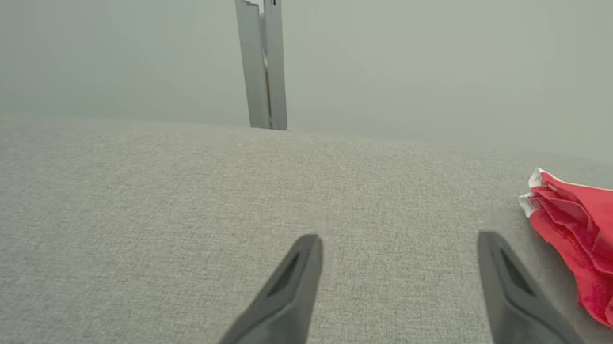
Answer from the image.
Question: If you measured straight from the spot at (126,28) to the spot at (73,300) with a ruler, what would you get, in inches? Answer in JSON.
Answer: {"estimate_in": 26.1}

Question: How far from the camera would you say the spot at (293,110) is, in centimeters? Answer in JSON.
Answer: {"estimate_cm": 82.1}

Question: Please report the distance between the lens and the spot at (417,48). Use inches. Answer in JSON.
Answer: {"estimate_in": 28.1}

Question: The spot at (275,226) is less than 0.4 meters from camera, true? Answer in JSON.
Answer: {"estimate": true}

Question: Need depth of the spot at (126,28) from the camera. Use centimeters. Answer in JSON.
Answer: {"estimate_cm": 79.3}

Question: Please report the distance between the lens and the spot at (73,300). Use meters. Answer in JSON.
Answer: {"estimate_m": 0.247}

